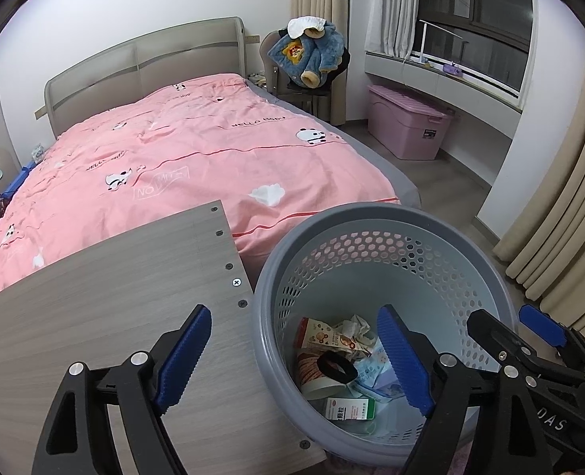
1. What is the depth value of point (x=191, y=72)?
approximately 160.1 centimeters
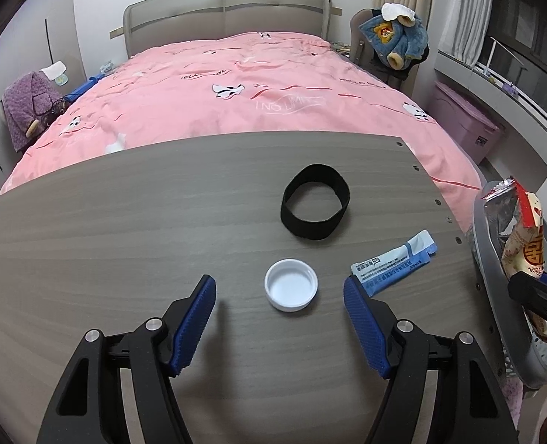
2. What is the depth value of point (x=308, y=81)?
approximately 45.6 centimeters
